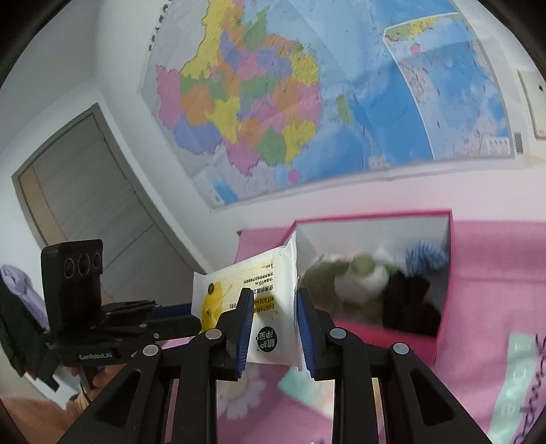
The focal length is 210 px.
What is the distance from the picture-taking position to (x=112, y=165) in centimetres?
107.2

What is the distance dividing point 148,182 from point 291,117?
130.9 cm

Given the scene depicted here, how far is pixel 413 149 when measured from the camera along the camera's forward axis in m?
0.22

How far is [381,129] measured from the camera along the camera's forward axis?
0.777 feet

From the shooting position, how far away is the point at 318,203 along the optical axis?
0.42m

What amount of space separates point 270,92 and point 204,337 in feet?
1.23

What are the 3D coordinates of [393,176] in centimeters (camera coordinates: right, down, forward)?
(18.2, -9.7, 27.2)

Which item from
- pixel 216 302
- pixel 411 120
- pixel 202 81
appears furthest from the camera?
pixel 202 81

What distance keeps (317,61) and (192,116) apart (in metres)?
0.40

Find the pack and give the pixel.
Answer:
(270,290)

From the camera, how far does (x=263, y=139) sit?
0.39m

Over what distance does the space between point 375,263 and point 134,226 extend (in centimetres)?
145.9

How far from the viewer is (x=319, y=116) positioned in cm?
28.3

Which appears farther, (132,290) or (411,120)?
(132,290)

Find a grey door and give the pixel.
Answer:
(85, 191)

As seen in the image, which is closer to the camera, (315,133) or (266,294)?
(266,294)

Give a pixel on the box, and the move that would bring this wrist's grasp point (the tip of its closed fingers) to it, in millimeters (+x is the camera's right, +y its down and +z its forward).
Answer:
(440, 328), offset (135, 35, -10)

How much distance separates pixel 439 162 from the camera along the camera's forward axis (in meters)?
0.21

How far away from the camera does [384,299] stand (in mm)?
225

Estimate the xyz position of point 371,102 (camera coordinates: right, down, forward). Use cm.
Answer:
(13.1, -18.6, 21.7)
